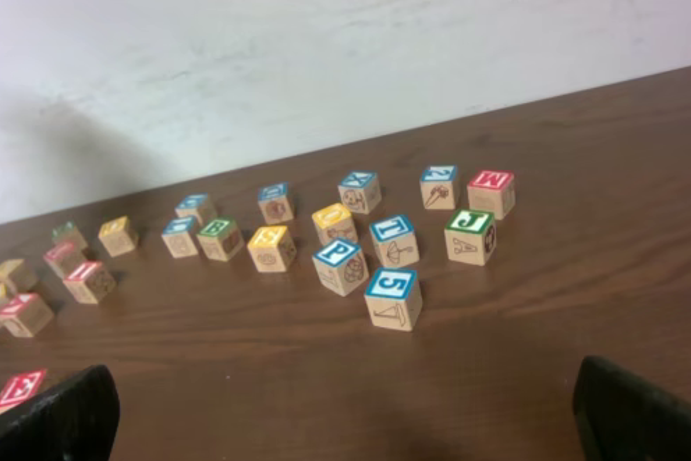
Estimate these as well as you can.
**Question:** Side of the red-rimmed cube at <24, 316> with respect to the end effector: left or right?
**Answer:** left

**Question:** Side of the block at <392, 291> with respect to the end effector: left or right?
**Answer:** right

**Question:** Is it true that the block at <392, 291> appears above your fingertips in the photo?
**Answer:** Yes.

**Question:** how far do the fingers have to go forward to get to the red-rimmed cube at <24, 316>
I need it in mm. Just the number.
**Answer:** 272

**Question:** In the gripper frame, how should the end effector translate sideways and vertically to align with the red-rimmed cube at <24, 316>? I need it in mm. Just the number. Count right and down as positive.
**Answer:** (-290, 165)

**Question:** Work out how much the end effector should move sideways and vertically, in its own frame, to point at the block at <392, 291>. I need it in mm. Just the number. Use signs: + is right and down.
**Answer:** (36, 86)

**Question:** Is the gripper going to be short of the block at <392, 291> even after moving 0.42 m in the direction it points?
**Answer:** No.

